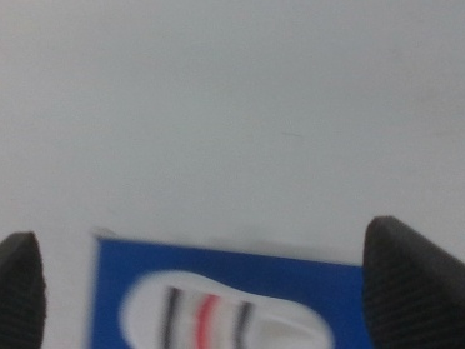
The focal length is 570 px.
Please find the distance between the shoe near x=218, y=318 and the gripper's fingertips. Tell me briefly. Something like 282 millimetres.
